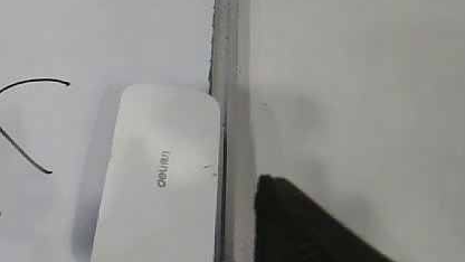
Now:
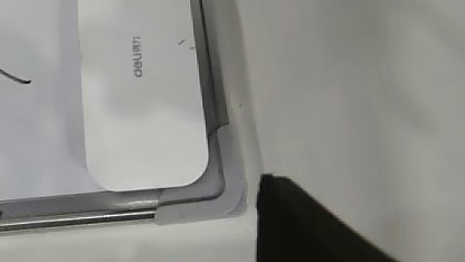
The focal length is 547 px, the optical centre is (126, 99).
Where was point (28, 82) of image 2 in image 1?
[49, 172]
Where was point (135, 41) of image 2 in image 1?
[164, 155]
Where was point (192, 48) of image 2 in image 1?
[215, 175]
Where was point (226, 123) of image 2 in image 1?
[230, 259]
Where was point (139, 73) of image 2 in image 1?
[162, 183]
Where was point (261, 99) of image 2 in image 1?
hidden
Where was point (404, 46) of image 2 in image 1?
[405, 232]
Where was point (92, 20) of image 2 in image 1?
[127, 129]
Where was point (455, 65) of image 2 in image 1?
out of view
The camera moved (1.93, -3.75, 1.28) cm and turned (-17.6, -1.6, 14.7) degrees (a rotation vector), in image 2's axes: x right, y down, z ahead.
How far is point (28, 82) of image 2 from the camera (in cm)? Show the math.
In image 1: (49, 172)
Lens distortion: small
With the camera's turn undone = (49, 172) rotated by (17.6, 1.6, -14.7) degrees = (64, 20)
Disparity in y = 20 − 82 = -62 px
Pixels from centre = 20 − 99 = -79 px
Depth = (focal length × move down − pixels from centre × move ahead) / disparity = (547 × (-3.75) − (-79) × 1.28) / (-62) = (-2051.25 − (-101.12)) / (-62) = -1950.13 / (-62) = 31.5 cm
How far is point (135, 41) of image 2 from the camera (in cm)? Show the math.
In image 1: (164, 155)
Lens distortion: small
With the camera's turn undone = (164, 155) rotated by (17.6, 1.6, -14.7) degrees = (172, -27)
Disparity in y = -27 − 41 = -68 px
Pixels from centre = -27 − 99 = -126 px
Depth = (focal length × move down − pixels from centre × move ahead) / disparity = (547 × (-3.75) − (-126) × 1.28) / (-68) = (-2051.25 − (-161.28)) / (-68) = -1889.97 / (-68) = 27.8 cm
